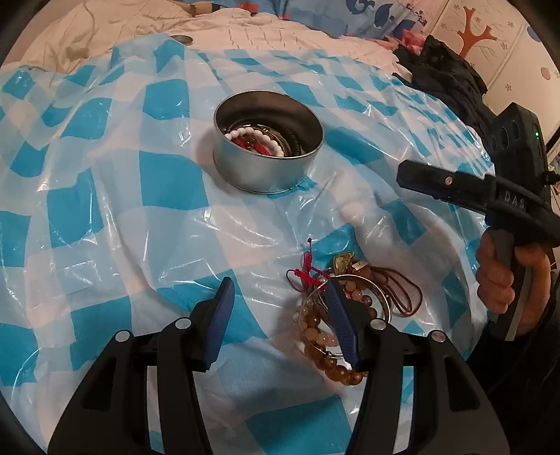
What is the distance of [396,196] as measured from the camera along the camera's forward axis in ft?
0.765

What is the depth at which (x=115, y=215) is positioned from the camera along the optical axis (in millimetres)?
122

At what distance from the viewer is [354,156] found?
0.781ft

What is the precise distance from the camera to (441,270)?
0.591ft

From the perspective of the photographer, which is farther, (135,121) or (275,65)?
(275,65)

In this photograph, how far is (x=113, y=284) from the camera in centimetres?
12.0

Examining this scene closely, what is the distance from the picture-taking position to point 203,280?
0.135m

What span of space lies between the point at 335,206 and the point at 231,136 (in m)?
0.117

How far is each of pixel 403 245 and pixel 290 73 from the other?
1.061 feet

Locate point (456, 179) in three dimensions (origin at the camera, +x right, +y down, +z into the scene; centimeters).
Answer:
(12.6, -3.4, 11.1)

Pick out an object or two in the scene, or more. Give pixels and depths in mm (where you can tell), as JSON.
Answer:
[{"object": "white bead bracelet", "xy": [256, 133]}, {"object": "checked plastic sheet", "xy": [105, 196], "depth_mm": 125}, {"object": "round metal tin", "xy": [268, 165], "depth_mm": 159}]

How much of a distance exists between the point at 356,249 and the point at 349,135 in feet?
0.443

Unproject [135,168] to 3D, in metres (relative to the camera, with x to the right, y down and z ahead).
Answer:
(-0.107, -0.045, 0.133)

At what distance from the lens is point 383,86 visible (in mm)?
414

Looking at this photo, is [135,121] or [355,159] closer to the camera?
[135,121]

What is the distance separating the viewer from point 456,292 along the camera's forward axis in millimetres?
168

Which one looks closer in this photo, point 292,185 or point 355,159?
point 292,185

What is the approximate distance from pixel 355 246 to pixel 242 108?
17.3cm
